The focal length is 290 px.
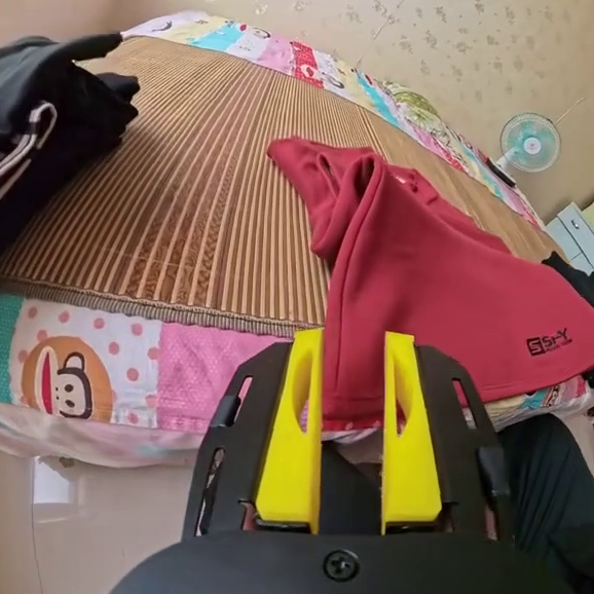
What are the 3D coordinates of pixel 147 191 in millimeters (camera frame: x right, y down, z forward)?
(-152, -107, 271)

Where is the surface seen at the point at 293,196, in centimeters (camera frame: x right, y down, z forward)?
(-0.7, -12.3, 35.4)

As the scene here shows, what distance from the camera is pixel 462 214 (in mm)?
579

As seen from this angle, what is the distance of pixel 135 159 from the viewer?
294mm

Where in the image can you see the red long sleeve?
(433, 279)

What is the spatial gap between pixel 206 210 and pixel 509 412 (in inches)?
19.17

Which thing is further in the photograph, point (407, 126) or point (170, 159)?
point (407, 126)

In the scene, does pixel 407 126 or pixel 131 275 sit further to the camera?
pixel 407 126

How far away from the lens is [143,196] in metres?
0.27

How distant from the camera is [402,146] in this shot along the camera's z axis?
2.419 feet

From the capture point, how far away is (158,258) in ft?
0.76

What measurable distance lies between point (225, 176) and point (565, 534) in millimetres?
711

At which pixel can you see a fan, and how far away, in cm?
(528, 142), 118.7 cm

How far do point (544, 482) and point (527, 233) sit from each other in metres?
0.99

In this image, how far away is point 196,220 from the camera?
0.891 feet

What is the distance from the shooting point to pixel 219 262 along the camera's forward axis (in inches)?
9.89

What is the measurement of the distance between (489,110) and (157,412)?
2.06 meters

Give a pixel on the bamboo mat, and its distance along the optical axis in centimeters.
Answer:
[196,186], 30.2 centimeters

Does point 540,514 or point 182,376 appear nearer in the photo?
point 182,376

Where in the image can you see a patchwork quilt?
(82, 350)

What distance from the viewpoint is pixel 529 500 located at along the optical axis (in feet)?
1.01
